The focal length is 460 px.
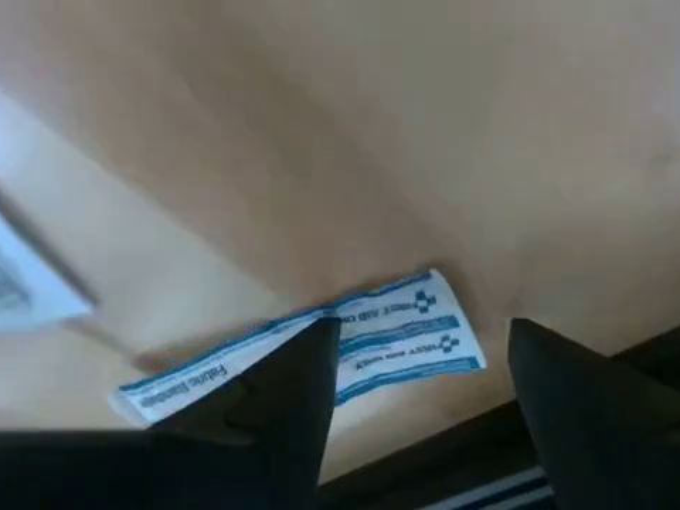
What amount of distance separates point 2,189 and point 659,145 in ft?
0.356

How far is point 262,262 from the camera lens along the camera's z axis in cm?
8.9

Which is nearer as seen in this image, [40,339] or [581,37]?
[581,37]

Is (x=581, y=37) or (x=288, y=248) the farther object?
(x=288, y=248)

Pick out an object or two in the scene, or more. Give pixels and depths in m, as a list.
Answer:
- blue-printed strip [380, 333]: 0.101 m

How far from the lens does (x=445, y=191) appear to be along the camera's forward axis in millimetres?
77

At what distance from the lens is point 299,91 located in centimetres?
6.8

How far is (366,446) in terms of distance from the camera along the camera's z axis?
0.430 ft

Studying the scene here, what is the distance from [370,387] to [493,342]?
0.032 meters

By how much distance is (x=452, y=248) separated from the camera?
8.5 cm

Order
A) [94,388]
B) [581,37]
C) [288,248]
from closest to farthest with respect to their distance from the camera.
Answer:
[581,37], [288,248], [94,388]

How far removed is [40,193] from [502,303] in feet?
0.286

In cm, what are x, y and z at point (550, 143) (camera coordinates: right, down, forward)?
(3.4, -1.8, 7.1)

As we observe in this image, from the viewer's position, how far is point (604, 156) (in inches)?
2.81

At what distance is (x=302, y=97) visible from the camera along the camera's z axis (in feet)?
0.225

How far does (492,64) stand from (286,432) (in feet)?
0.201

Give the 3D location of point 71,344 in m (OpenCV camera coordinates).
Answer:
(-0.059, 0.020, 0.107)

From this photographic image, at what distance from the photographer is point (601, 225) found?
80 mm
